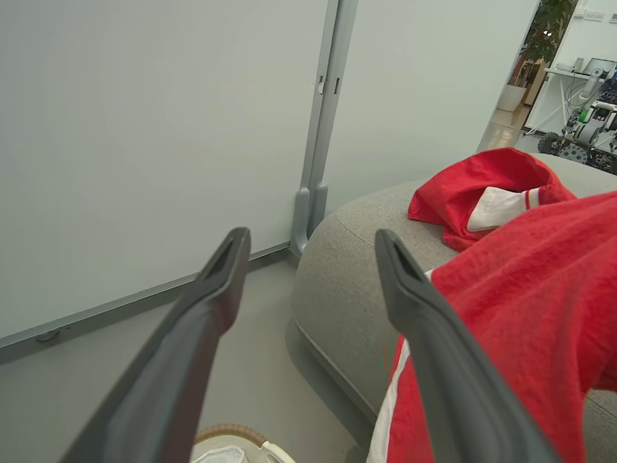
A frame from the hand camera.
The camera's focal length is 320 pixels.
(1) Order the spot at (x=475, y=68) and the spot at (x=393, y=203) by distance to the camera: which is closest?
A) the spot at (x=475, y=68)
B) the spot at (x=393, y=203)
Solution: B) the spot at (x=393, y=203)
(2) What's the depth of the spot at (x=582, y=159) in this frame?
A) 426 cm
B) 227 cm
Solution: B) 227 cm
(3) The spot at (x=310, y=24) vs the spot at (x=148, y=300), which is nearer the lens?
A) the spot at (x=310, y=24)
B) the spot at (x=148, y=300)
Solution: A) the spot at (x=310, y=24)
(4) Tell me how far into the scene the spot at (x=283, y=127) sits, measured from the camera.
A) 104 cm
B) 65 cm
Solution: B) 65 cm
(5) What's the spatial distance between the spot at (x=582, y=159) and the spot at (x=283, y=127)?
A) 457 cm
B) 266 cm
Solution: B) 266 cm
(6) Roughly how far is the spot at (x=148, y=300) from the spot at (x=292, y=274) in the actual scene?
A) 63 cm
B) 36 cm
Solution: B) 36 cm
